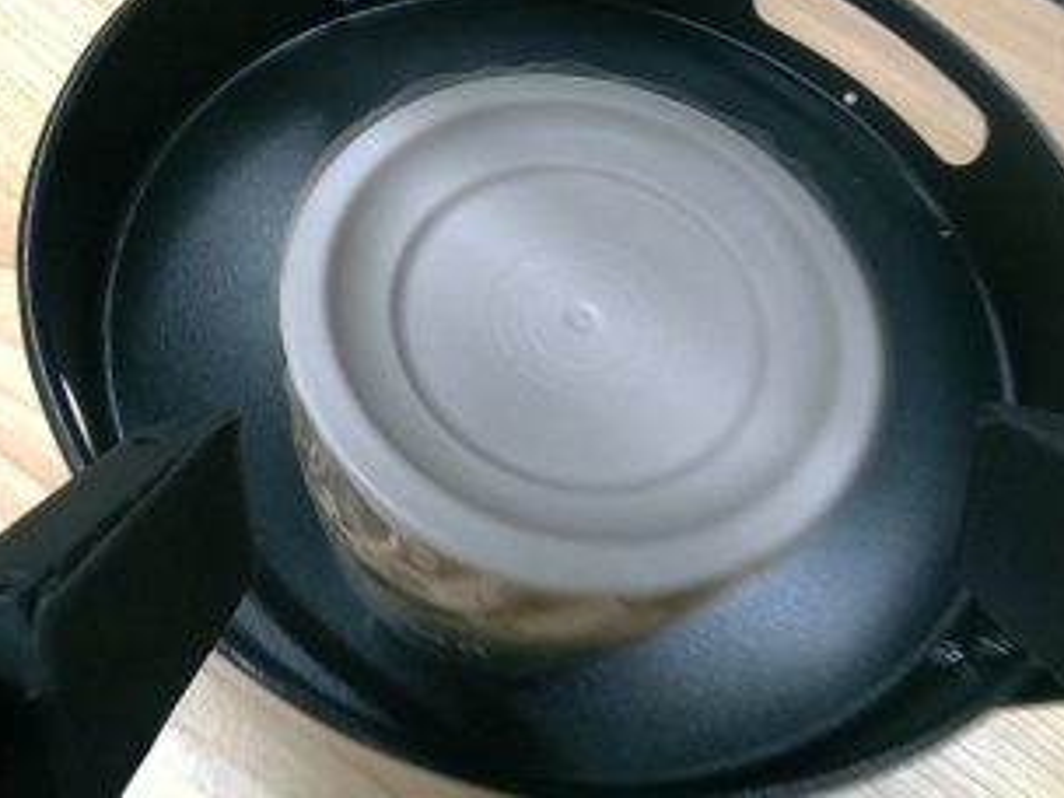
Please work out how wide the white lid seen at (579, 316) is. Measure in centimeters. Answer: 7.8 cm
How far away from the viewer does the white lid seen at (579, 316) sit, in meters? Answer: 0.107 m
